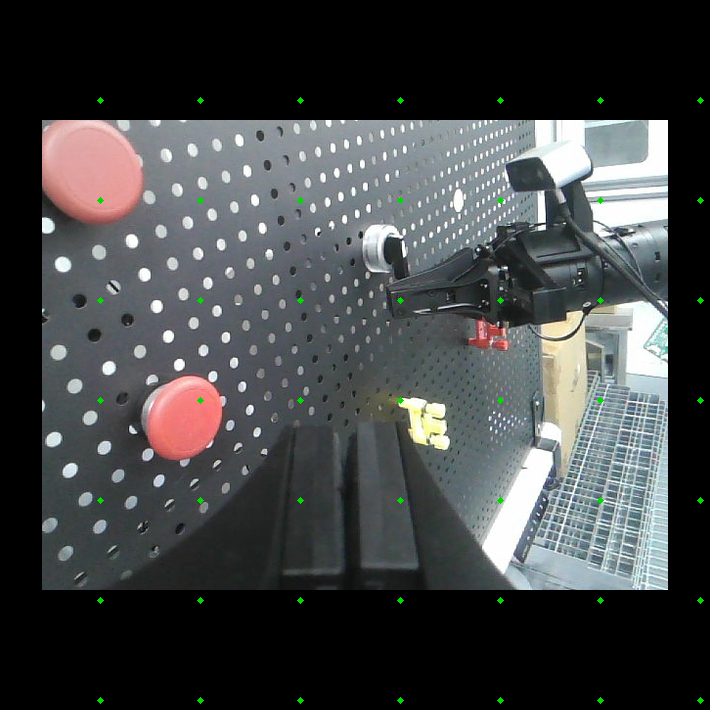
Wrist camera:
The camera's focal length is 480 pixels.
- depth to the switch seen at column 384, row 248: 0.360 m.
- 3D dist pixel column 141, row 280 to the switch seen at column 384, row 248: 0.188 m.
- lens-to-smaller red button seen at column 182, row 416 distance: 0.232 m.
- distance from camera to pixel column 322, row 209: 0.321 m.
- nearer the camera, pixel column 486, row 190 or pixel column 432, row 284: Pixel column 432, row 284.
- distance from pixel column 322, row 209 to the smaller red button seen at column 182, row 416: 0.164 m.
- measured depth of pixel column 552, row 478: 0.805 m.
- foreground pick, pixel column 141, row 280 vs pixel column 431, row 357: Pixel column 141, row 280.
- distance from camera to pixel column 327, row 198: 0.326 m.
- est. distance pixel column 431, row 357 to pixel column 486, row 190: 0.217 m.
